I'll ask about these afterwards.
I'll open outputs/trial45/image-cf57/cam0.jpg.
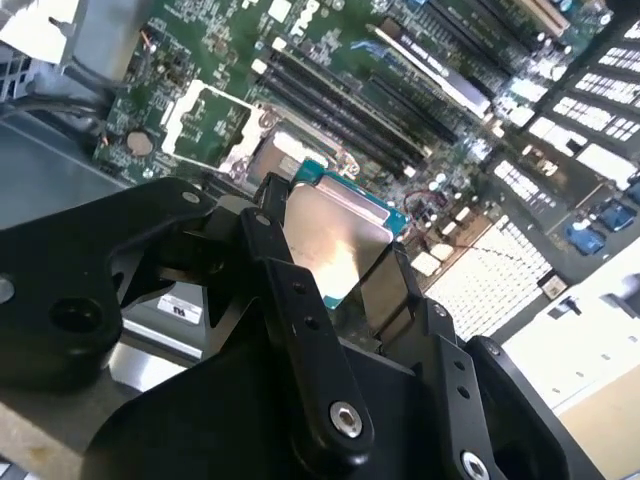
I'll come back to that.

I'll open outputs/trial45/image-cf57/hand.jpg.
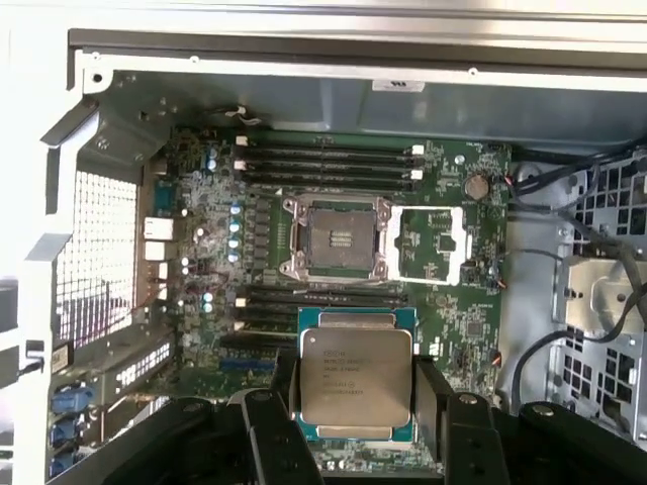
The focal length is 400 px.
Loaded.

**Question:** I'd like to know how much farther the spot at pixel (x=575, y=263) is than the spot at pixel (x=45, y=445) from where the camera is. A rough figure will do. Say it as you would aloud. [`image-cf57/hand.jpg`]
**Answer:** Sixty-one millimetres

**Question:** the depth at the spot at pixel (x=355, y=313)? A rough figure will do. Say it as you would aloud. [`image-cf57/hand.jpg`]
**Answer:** One hundred sixty-five millimetres

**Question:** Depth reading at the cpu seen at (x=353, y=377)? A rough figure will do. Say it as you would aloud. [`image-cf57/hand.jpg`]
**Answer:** One hundred fifty-three millimetres

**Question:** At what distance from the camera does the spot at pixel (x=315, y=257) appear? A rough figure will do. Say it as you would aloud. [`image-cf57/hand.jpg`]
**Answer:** Three hundred forty-eight millimetres

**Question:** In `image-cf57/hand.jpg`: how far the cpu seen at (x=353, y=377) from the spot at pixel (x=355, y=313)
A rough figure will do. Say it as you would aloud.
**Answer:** Twenty-six millimetres

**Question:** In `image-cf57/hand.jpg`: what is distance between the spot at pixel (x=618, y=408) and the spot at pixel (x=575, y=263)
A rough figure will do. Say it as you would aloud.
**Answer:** One hundred fifteen millimetres

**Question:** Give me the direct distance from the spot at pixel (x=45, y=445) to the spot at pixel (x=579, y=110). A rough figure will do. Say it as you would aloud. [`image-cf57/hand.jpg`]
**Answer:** Three hundred sixty-five millimetres

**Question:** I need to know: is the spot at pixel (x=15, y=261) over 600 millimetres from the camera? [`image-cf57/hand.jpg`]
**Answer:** No

